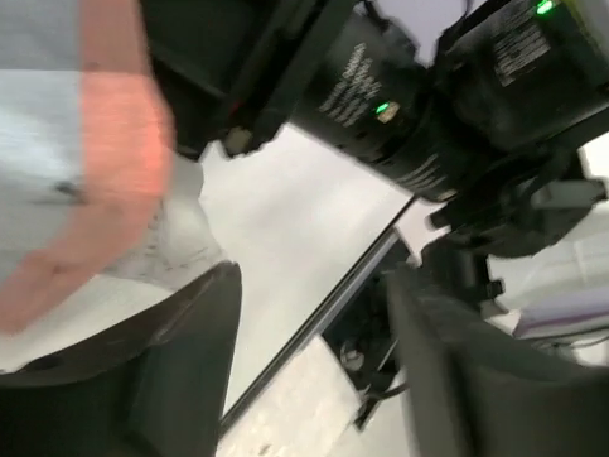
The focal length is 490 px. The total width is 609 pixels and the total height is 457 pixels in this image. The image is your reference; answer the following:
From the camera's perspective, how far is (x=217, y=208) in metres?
0.418

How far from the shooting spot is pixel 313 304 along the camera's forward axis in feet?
1.509

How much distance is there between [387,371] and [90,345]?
1.391 feet

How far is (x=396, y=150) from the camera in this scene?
8.36 inches

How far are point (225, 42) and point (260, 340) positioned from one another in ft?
0.922

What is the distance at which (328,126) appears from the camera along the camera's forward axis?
0.667 feet

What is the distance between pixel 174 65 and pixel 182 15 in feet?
0.052

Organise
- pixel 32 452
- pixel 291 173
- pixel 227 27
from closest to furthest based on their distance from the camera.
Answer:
pixel 32 452, pixel 227 27, pixel 291 173

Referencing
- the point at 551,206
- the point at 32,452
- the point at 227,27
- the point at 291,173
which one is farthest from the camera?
the point at 291,173

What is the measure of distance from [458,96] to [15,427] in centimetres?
18.5

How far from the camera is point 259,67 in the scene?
0.169m

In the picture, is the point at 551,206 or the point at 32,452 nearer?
the point at 32,452

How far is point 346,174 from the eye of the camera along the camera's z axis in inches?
22.44

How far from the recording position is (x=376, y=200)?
1.961 feet

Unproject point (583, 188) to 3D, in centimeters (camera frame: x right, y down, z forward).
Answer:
(14.2, -2.0, 24.0)

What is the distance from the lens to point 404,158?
0.706 ft

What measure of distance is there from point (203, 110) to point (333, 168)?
15.33 inches

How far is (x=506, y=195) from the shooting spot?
0.222 metres

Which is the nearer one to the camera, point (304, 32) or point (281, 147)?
point (304, 32)

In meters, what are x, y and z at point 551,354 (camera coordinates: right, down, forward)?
(0.039, 0.020, 0.076)

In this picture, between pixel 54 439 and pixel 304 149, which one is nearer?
pixel 54 439

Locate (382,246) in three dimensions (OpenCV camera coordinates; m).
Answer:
(0.090, 0.022, 0.561)

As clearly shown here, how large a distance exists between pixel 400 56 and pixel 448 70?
21 mm
